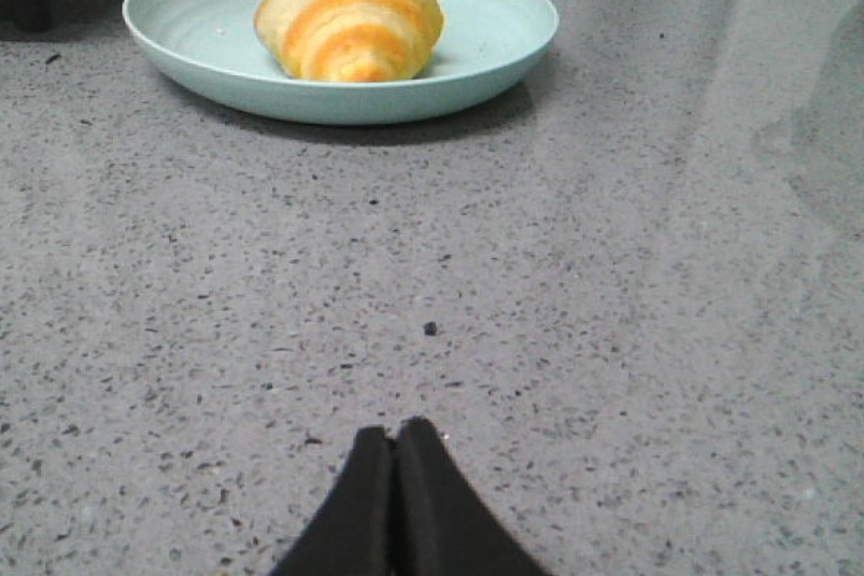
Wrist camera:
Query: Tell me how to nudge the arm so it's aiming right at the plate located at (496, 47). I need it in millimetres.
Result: 54 mm to the right, then 53 mm up
